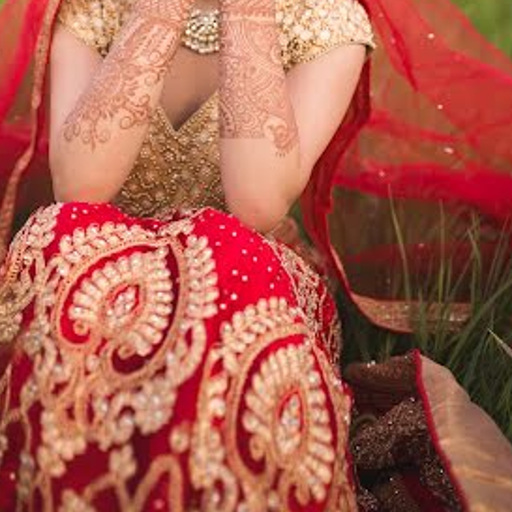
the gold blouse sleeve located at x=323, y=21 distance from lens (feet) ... 5
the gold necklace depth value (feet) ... 5
